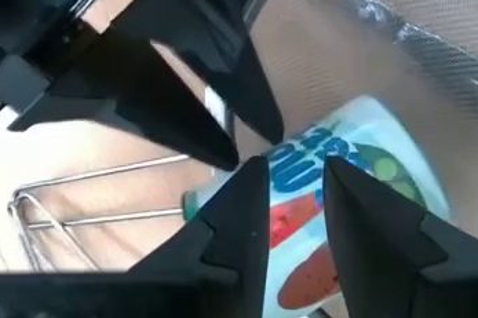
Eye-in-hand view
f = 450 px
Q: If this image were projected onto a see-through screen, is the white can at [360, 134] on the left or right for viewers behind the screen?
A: left
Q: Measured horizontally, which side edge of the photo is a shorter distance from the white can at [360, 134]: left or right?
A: right
